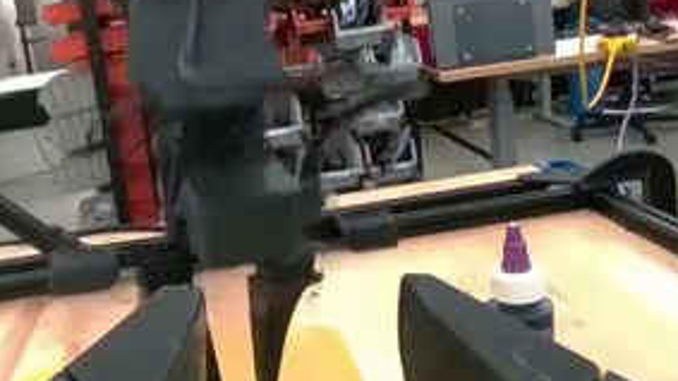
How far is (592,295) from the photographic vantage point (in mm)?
607

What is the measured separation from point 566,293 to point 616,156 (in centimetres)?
23.7

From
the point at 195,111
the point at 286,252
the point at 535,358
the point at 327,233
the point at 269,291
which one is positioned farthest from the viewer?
the point at 327,233

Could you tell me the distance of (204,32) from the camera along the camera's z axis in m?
0.313

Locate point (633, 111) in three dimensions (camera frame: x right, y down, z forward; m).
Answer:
(1.239, -0.342, 3.510)

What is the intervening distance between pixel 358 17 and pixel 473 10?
0.348 meters

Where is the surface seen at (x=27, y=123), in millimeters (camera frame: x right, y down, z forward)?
(-1472, -316, 3475)

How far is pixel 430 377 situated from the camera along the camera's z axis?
0.095m

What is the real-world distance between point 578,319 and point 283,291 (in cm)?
26.5

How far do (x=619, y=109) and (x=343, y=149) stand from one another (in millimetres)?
1882

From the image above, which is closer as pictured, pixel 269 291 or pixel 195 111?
pixel 195 111

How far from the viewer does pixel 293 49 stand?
2244 millimetres

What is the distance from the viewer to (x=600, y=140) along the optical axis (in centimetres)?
362.9

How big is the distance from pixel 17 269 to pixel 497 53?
186.9 cm

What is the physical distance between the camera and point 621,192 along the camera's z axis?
78.8 centimetres

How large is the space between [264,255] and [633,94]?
344.3 cm

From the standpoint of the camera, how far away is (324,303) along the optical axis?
63.7 centimetres

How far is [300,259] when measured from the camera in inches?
15.19

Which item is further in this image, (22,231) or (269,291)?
(22,231)

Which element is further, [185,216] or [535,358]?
[185,216]

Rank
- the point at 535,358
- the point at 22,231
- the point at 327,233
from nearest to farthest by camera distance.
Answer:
the point at 535,358 < the point at 22,231 < the point at 327,233

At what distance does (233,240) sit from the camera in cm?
34.4

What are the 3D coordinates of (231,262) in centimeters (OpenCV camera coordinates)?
(-5.0, 3.2, 34.7)
